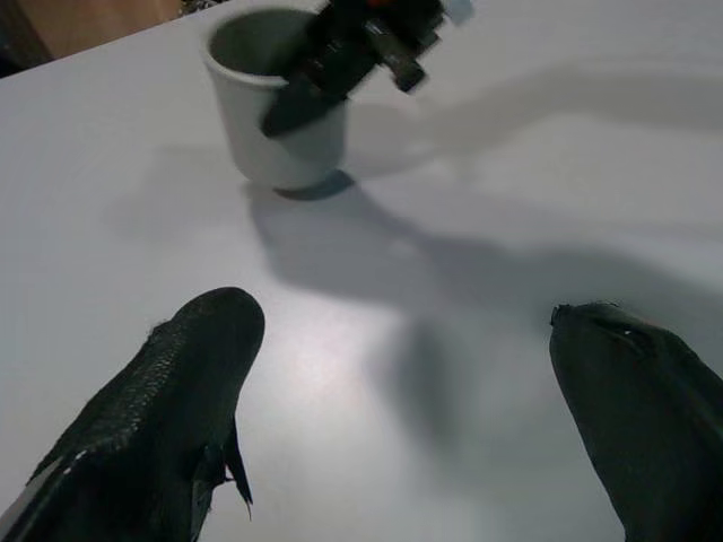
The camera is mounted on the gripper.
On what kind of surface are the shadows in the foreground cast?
A smooth white surface.
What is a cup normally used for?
A cup is normally used for holding drinks.
Tell me if the plain pale grey cup at (251,127) is farther away than pixel (462,173).
no
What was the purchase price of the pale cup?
The photo cannot show its price.
